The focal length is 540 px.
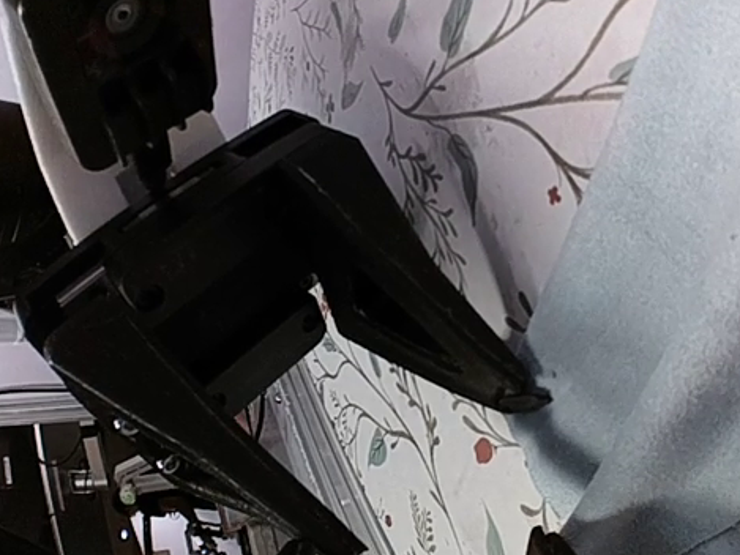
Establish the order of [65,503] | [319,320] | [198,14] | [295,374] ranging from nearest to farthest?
[198,14] → [319,320] → [295,374] → [65,503]

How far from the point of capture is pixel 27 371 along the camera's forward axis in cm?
70.5

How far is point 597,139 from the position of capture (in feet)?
0.296

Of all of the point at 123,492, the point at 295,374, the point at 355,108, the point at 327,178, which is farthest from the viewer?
the point at 123,492

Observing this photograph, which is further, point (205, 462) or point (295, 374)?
point (295, 374)

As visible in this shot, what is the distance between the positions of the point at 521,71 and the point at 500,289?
0.051 meters

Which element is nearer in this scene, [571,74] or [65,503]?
[571,74]

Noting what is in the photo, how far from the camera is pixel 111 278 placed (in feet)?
0.397

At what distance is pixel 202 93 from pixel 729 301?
0.103 m

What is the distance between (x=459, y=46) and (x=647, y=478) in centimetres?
11.4

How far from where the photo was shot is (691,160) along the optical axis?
2.70 inches

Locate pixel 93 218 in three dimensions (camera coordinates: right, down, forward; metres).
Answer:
(-0.073, -0.016, 0.130)

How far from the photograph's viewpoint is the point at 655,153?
75mm

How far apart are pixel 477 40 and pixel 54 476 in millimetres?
1021

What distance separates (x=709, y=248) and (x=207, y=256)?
0.111m

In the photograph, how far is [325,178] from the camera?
12.9cm

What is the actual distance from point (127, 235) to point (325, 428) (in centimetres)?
21.7

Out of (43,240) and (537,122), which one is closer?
(537,122)

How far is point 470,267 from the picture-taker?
13.9 centimetres

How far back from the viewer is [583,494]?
3.82 inches

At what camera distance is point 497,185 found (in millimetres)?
123

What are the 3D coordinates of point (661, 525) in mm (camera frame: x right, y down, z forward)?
(48, 42, 74)

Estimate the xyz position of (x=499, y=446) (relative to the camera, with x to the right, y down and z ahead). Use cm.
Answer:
(3.3, 4.3, 13.0)
